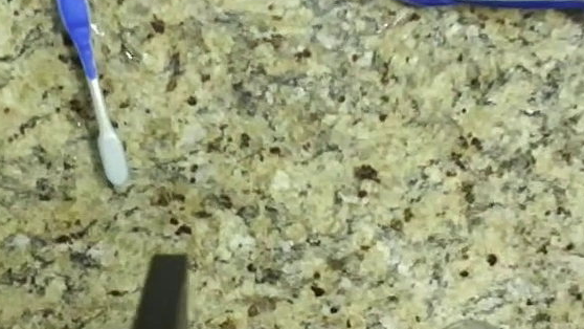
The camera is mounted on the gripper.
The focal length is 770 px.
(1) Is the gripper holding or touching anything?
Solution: No, the dark gripper finger in view does not appear to be holding or touching anything.
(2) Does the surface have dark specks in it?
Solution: Yes, the surface has dark brown and black specks scattered across it.
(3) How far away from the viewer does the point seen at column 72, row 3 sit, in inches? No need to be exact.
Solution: 13 in
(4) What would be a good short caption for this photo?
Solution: Blue and white toothbrush on a granite countertop
